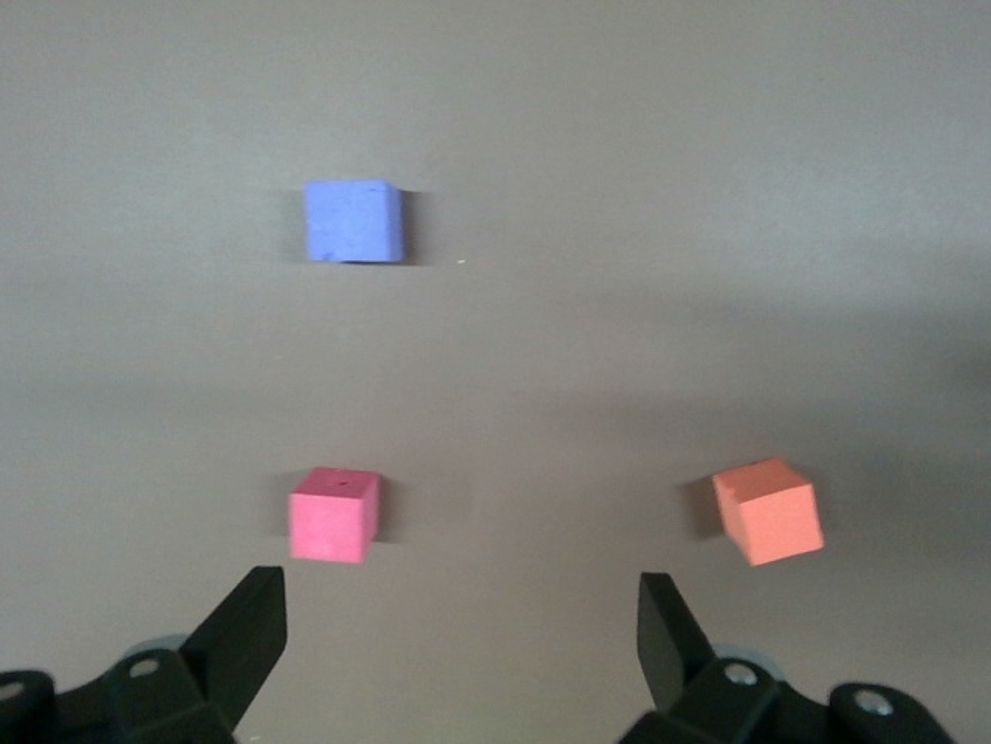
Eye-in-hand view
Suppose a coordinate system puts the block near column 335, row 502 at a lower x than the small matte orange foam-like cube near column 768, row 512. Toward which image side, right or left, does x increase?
Right
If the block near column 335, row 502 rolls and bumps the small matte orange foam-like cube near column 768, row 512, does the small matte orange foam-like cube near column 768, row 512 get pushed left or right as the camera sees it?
Right
